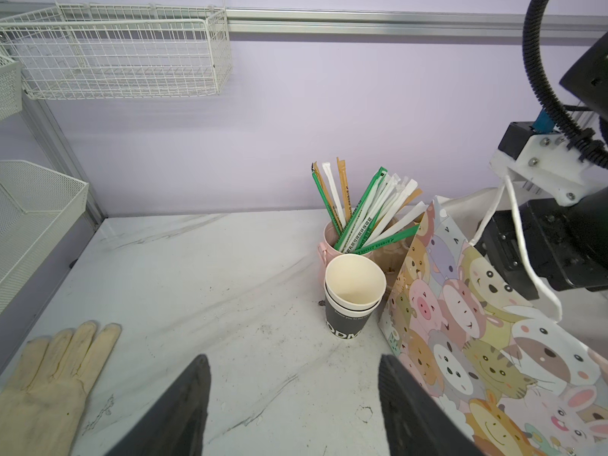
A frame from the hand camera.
[INFO] deeper object, the spot at column 579, row 269 vs the spot at column 415, row 256: The spot at column 415, row 256.
[INFO] closest to lens, the spot at column 54, row 286 or the spot at column 433, row 340: The spot at column 433, row 340.
[INFO] estimated depth of the spot at column 10, row 111: 32 centimeters.
